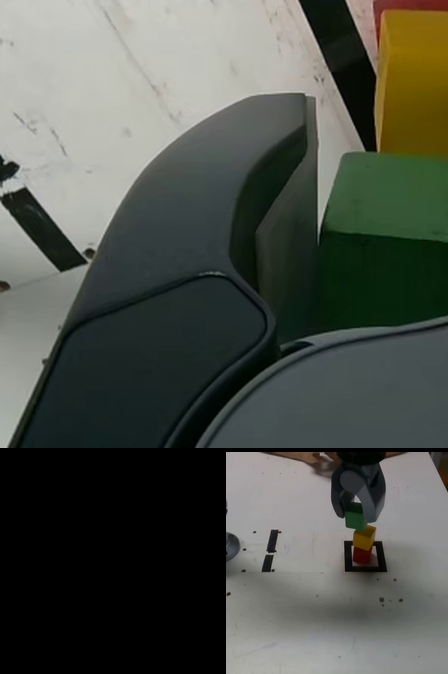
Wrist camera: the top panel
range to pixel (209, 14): 24.9 centimeters
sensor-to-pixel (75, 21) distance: 26.2 centimeters
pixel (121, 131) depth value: 29.2 centimeters
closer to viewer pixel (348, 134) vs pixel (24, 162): pixel (348, 134)
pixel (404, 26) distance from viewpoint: 18.7 centimeters
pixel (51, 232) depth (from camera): 33.9 centimeters
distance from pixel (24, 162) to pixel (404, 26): 20.9 centimeters
